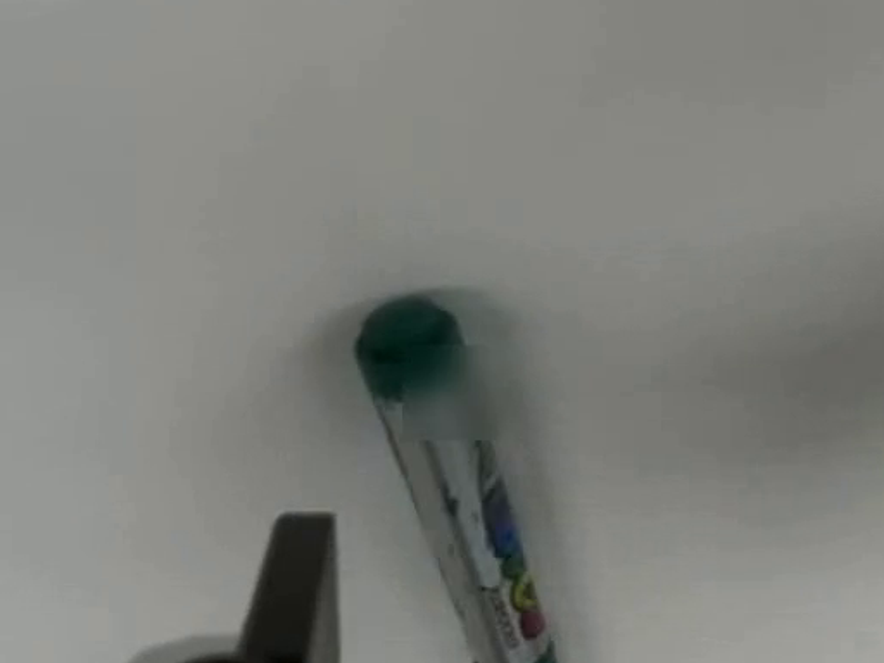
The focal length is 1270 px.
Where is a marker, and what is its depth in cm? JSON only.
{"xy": [472, 546], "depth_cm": 24.9}
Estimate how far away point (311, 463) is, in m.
0.259
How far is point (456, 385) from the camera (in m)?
0.231
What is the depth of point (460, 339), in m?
0.231
